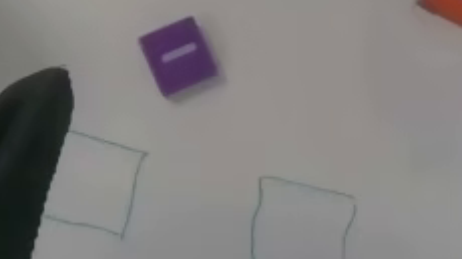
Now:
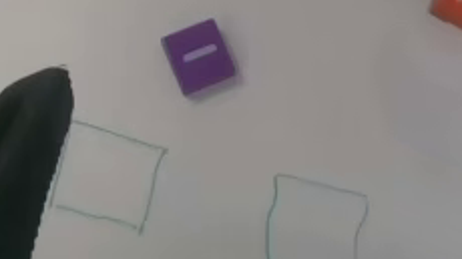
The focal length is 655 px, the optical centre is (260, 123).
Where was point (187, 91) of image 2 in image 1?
[167, 92]
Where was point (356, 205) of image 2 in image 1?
[344, 207]
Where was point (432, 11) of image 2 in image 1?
[420, 3]
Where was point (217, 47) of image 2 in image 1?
[197, 45]
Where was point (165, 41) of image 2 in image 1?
[142, 41]
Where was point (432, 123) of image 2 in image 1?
[421, 120]
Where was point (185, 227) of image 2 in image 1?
[168, 233]
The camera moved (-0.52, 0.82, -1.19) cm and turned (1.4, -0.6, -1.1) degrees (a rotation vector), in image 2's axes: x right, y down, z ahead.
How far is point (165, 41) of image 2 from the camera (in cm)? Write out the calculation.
Match in image 1: (142, 41)
Lens distortion: small
Corrected for the turn = (142, 41) rotated by (-1.4, 0.6, 1.1) degrees = (151, 55)
Parallax in x = 151 − 165 = -14 px
Pixels from centre = 151 − 260 = -109 px
Depth = (focal length × move right − pixels from centre × move ahead) ÷ parallax = (655 × (-0.52) − (-109) × (-1.19)) ÷ (-14) = (-340.6 − 129.71) ÷ (-14) = -470.31 ÷ (-14) = 33.6 cm
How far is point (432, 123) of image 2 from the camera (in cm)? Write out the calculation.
Match in image 1: (421, 120)
Lens distortion: small
Corrected for the turn = (421, 120) rotated by (-1.4, 0.6, 1.1) degrees = (428, 139)
Parallax in y = 139 − 123 = 16 px
Pixels from centre = 139 − 123 = 16 px
Depth = (focal length × move down − pixels from centre × move ahead) ÷ parallax = (655 × 0.82 − 16 × (-1.19)) ÷ 16 = (537.1 − (-19.04)) ÷ 16 = 556.14 ÷ 16 = 34.8 cm
